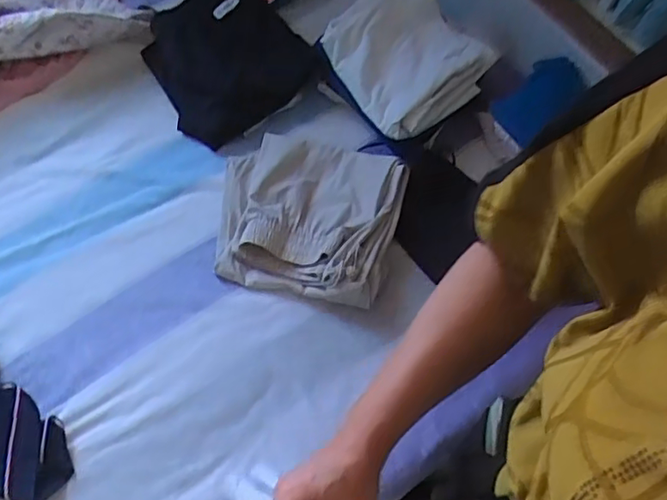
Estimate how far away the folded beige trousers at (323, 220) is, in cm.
94.7
